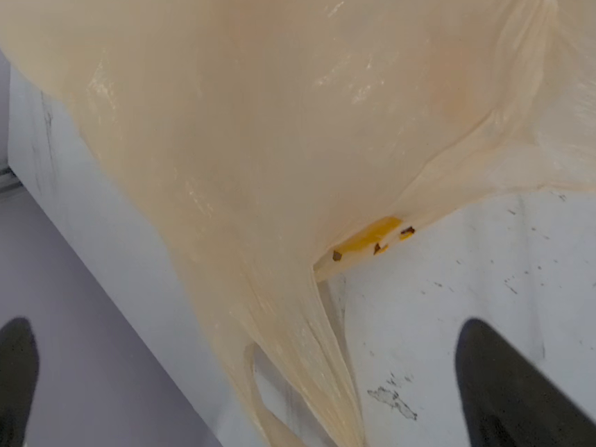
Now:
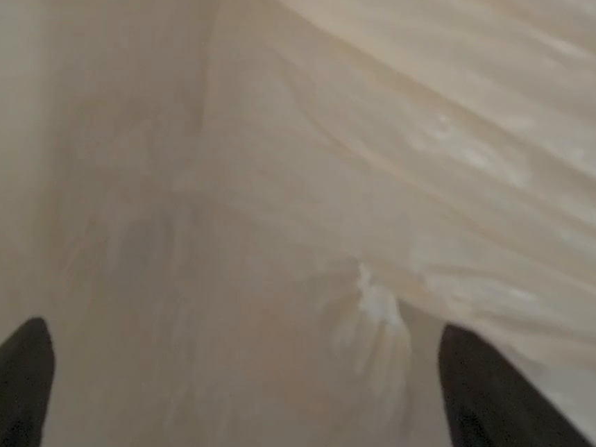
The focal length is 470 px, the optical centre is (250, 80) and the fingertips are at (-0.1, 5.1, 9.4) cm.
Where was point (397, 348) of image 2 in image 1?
[548, 16]
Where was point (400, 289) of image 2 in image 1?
out of view
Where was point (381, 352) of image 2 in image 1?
[536, 22]
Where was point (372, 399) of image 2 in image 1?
[521, 68]
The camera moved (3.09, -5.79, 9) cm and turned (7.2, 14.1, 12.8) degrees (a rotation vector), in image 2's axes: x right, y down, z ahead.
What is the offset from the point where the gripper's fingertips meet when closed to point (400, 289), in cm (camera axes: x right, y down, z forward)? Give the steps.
Same point in image 1: out of view, so can't triangulate
Estimated depth ~ 11.6 cm
Right of the camera ~ 3.7 cm
Down from the camera ~ 4.8 cm
Offset = (right, down, depth) - fingertips = (3.7, 4.8, 11.6) - (-0.1, 5.1, 9.4) = (3.8, -0.3, 2.2) cm
Is that point where the fingertips would close? no
